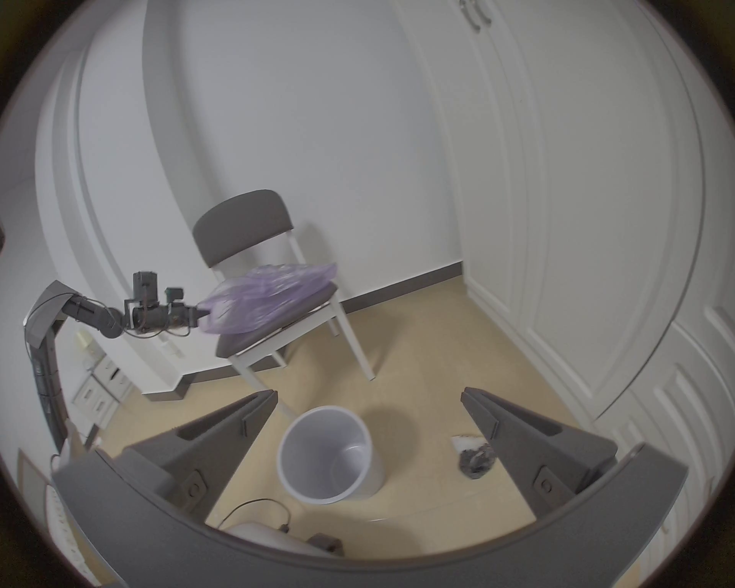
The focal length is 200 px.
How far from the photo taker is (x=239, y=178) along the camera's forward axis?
29.92 inches

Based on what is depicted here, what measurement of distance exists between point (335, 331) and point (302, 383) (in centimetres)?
31.8

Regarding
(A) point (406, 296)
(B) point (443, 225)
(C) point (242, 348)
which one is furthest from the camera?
(A) point (406, 296)

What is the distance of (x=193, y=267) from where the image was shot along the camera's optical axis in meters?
0.68

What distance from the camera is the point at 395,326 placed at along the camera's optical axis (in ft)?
3.19

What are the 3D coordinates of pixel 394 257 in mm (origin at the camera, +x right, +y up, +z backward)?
(149, 204, -1057)

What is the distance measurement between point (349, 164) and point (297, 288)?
653 millimetres

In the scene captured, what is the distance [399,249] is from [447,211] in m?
0.33

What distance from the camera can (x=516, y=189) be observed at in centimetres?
39.3

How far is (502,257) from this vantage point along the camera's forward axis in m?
0.56

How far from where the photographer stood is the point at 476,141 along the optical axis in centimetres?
44.9

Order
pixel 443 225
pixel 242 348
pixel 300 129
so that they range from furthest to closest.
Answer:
pixel 443 225 > pixel 300 129 > pixel 242 348

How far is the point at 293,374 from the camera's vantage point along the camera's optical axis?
895 millimetres

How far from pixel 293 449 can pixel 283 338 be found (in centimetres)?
29.7

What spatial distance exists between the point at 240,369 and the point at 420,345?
0.68 m

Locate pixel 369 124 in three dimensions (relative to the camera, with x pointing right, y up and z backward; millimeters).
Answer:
(12, 765, -721)

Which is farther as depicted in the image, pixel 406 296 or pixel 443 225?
pixel 406 296

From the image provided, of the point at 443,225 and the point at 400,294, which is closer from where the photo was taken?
the point at 443,225

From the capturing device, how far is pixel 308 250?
98.1 cm

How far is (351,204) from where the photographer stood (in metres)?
0.90

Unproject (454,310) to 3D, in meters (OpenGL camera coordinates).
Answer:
(0.427, -0.074, -0.926)

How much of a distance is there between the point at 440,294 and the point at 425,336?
319 mm

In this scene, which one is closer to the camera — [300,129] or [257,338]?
[257,338]
